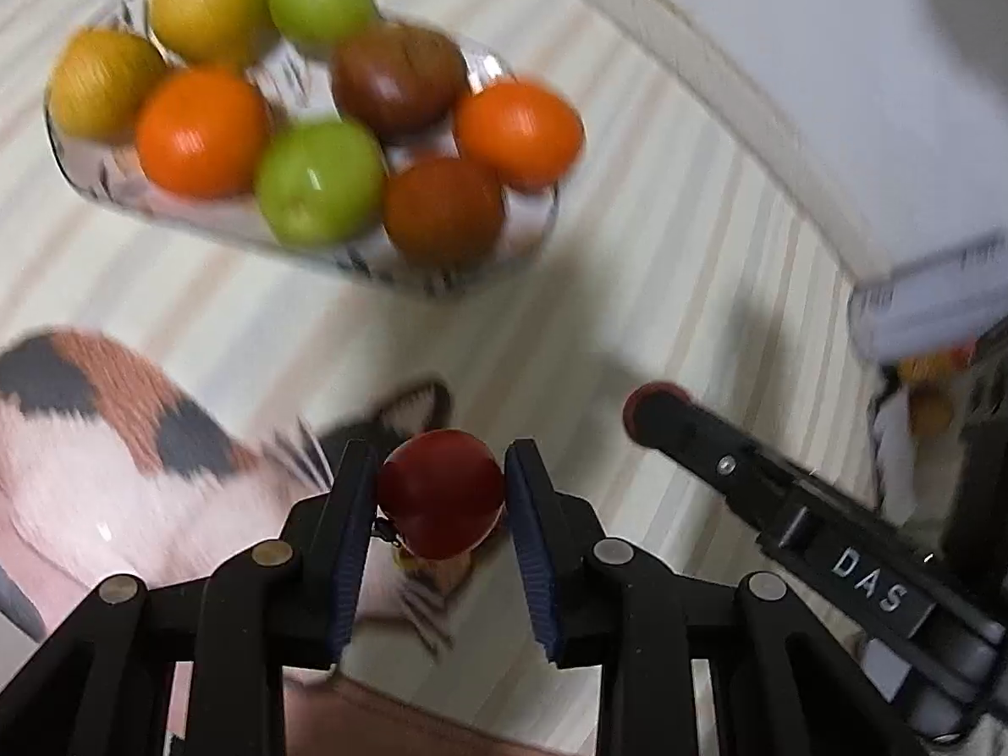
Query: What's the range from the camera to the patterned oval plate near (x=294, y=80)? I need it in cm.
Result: I'd estimate 25.7cm.
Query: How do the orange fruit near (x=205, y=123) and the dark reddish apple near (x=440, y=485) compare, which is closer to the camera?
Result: The dark reddish apple, I think.
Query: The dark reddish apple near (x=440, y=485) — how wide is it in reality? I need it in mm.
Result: Maybe 29mm.
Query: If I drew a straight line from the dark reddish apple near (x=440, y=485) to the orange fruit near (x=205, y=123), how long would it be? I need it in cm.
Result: It's about 16.8cm.
